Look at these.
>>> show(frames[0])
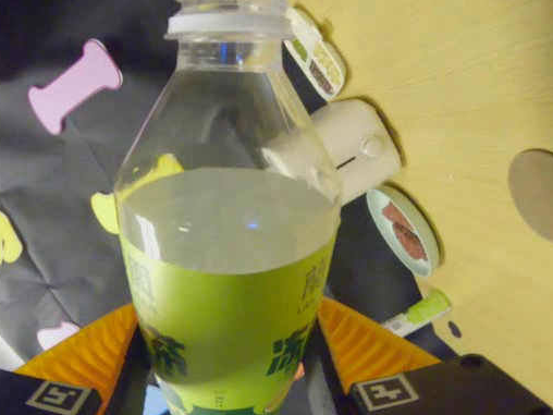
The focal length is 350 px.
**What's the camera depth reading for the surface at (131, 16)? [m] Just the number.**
0.684

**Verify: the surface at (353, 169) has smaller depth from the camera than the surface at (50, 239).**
Yes.

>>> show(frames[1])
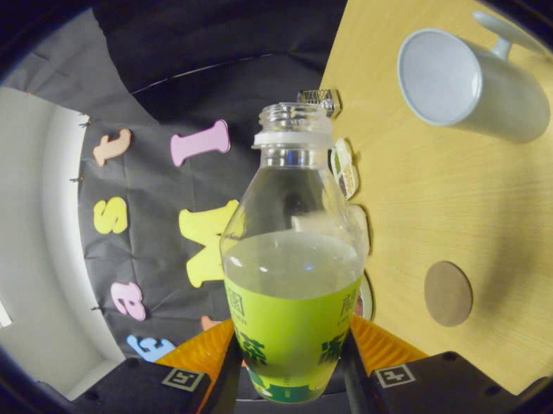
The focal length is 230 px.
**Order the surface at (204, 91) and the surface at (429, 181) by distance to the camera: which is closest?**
surface at (429, 181)

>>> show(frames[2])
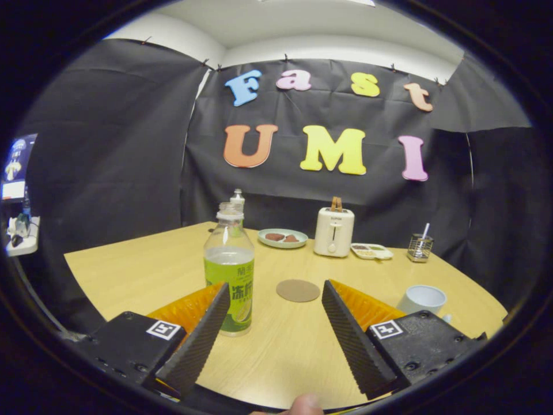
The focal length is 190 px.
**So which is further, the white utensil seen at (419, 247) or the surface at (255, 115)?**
surface at (255, 115)

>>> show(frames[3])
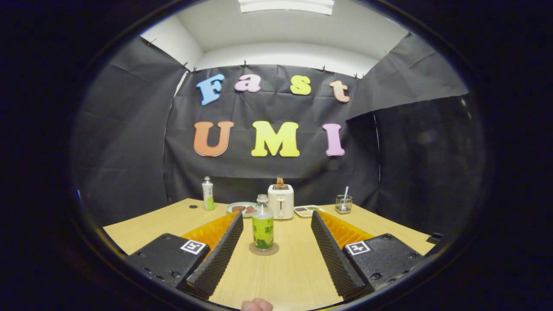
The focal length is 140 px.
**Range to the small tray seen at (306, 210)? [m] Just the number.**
0.705

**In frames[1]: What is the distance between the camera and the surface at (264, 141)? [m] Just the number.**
0.091

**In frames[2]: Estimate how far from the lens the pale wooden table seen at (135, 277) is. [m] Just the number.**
0.298

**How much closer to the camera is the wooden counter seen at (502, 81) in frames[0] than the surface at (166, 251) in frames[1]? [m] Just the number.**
0.601

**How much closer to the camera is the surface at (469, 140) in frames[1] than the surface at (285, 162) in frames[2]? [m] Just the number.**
0.767

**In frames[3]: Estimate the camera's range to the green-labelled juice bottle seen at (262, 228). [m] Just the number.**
0.322

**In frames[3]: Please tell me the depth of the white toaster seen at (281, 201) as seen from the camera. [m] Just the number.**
0.612

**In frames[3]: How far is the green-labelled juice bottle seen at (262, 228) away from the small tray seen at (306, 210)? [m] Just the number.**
0.443

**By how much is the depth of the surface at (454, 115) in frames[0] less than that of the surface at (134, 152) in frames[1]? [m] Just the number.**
0.490

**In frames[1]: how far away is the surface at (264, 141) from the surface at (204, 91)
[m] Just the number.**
1.030

